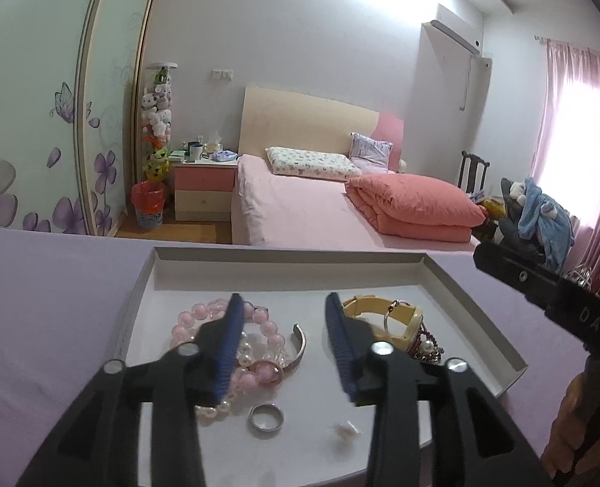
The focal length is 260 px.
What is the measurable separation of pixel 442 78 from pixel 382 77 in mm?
781

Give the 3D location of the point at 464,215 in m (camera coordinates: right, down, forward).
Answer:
(0.865, -0.140, 1.147)

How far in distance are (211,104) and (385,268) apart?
188.2cm

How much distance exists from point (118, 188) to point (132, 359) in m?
1.789

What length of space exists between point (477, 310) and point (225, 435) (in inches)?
10.56

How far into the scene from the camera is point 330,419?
0.457ft

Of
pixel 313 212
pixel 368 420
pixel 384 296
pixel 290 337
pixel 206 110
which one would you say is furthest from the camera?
pixel 206 110

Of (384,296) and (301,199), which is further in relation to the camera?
(301,199)

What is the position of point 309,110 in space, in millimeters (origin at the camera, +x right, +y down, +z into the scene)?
(87, -1025, 1811)

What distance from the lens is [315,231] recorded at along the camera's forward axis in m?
1.047

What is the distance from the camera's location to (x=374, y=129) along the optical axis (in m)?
2.003

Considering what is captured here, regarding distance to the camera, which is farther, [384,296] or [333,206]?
[333,206]

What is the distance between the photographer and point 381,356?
75mm

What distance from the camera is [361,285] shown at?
272 millimetres

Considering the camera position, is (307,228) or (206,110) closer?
(307,228)

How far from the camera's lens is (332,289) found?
26.0 cm

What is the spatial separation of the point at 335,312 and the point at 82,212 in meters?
1.453

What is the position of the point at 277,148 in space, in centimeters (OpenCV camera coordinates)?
(-15.9, -70.8, 182.9)

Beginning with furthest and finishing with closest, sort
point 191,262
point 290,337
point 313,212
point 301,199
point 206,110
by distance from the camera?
point 206,110
point 301,199
point 313,212
point 191,262
point 290,337

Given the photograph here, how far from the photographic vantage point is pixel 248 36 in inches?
56.34

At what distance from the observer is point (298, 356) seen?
0.171 metres

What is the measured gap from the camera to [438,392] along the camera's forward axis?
0.212 ft

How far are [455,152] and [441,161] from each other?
0.251m
